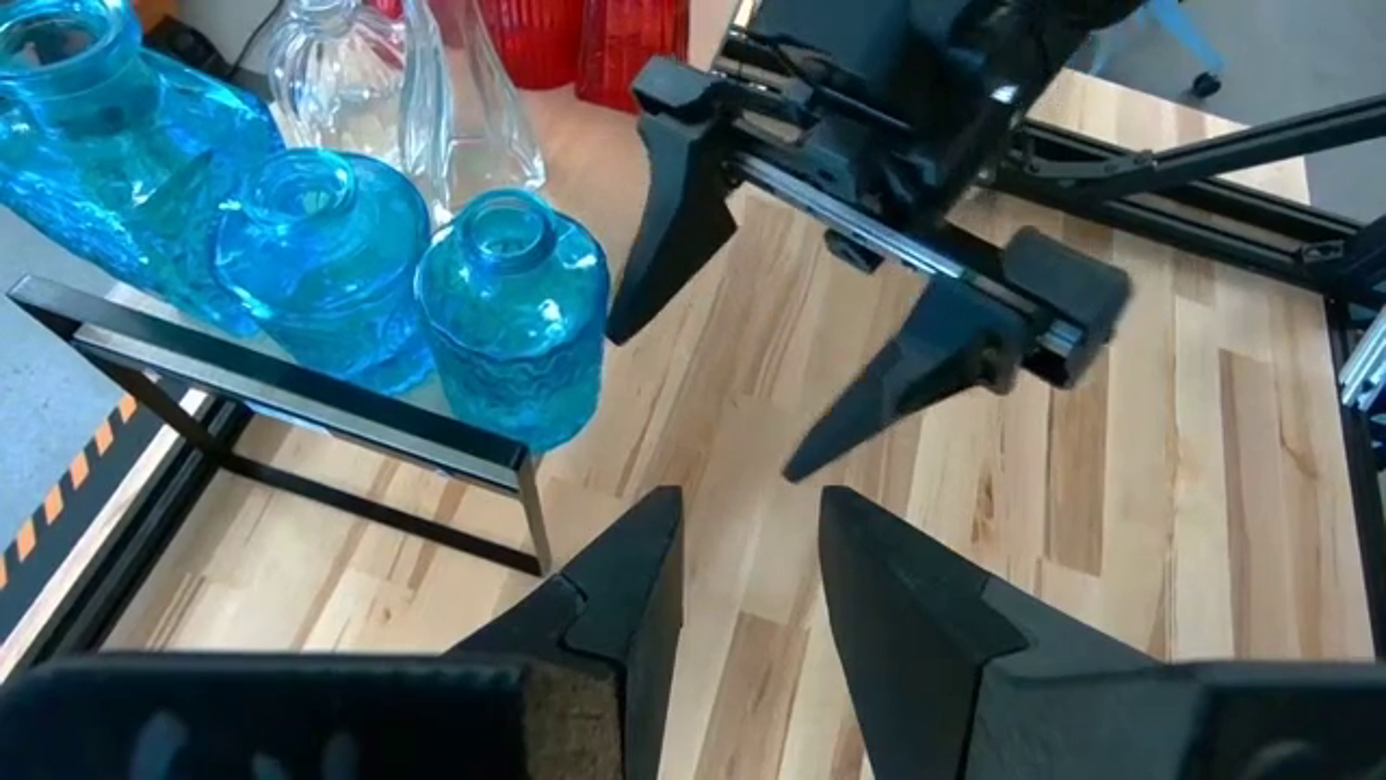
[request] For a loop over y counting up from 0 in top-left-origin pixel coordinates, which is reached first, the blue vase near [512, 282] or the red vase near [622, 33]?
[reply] The red vase.
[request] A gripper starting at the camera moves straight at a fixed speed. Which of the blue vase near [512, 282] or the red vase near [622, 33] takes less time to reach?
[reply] The blue vase.
